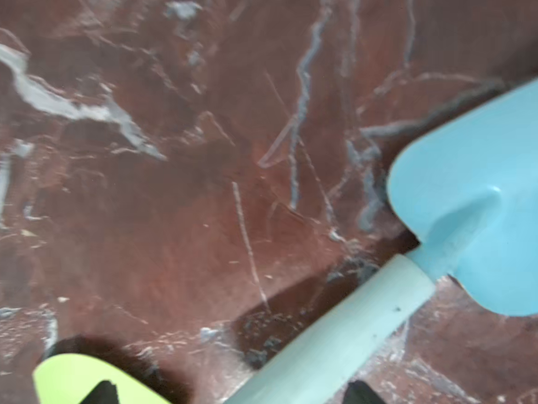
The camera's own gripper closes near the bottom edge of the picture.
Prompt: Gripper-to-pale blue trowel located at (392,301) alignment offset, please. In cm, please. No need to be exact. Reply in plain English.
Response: Move 6cm to the right and 1cm up.

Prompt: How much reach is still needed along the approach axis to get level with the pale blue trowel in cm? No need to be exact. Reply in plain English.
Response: Something like 3cm.

